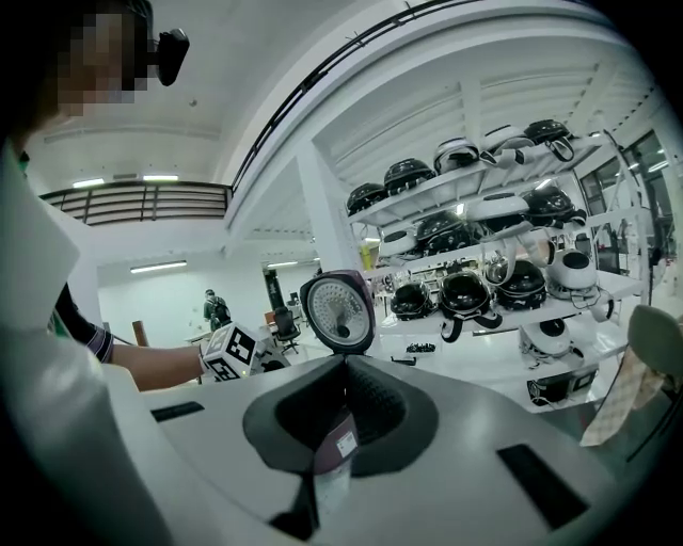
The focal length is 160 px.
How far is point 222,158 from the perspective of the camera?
9.896ft

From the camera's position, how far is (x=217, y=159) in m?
2.989

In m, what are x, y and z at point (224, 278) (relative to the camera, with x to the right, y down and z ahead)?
(-3.044, 0.067, 3.494)

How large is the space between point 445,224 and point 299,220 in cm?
317.7

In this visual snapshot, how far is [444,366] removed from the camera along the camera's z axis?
1013 mm

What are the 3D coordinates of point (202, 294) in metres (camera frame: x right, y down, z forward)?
(-3.330, 0.432, 3.001)

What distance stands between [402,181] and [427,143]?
1.632 metres

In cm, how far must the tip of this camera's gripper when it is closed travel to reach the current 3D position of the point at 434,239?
91.4

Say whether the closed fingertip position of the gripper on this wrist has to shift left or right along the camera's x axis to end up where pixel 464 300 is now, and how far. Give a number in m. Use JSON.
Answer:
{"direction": "right", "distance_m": 0.726}

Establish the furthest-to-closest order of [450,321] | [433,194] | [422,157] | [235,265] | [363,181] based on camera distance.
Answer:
1. [235,265]
2. [363,181]
3. [422,157]
4. [433,194]
5. [450,321]

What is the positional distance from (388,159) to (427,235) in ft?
5.806

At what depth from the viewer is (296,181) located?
5.539 feet

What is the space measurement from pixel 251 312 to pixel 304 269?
309.0cm

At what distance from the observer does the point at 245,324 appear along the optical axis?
12.134ft

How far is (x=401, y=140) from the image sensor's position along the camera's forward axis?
1576 millimetres

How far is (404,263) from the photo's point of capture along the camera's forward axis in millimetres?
958

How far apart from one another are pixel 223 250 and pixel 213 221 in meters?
1.273

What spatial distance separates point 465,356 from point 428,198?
1263mm

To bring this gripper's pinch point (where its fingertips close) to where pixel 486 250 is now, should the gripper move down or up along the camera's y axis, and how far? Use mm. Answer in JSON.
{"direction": "up", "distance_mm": 188}

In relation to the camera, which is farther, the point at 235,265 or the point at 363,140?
the point at 235,265

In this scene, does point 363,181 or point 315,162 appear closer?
point 315,162

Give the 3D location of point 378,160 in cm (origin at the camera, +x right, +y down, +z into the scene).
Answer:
(44.5, -160.9, 194.2)

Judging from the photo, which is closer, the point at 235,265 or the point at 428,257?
the point at 428,257

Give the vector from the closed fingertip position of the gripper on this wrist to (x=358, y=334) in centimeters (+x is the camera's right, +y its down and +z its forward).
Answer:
(4.4, 12.8, 37.8)

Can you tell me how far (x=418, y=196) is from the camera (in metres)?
1.013

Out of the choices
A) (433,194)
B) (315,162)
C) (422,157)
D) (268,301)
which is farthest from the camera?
(268,301)

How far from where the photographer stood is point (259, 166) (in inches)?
60.14
